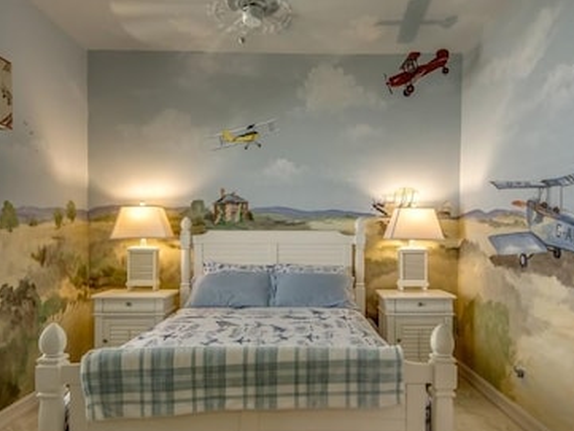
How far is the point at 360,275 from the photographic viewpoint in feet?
11.9

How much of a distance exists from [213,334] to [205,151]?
191cm

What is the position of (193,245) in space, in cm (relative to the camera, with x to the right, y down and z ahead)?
(-81, 28, 374)

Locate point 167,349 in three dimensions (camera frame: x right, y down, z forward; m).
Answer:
(-0.45, 0.50, 1.57)

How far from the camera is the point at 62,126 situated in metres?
3.49

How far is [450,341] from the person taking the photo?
1.58 m

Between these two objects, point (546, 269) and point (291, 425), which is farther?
point (546, 269)

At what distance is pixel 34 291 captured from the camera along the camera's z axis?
3043 millimetres

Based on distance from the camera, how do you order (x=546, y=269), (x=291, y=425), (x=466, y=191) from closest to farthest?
1. (x=291, y=425)
2. (x=546, y=269)
3. (x=466, y=191)

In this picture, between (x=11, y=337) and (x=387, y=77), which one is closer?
(x=11, y=337)

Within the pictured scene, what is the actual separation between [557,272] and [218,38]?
9.69 ft

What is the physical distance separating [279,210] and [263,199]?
17 centimetres

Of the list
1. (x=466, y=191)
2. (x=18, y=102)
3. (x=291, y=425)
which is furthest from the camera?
(x=466, y=191)

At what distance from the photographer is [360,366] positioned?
155 centimetres

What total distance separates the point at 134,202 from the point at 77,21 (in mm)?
1422

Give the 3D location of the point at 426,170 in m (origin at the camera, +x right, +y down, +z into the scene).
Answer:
(1.23, -0.37, 3.83)

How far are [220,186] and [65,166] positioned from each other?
1230 millimetres

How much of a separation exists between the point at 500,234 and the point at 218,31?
2604mm

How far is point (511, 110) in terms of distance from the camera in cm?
302

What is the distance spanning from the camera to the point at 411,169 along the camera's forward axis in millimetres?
3831

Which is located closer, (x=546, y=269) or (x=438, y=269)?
(x=546, y=269)

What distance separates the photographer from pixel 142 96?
12.7 ft

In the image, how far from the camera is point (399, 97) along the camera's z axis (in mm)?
3851
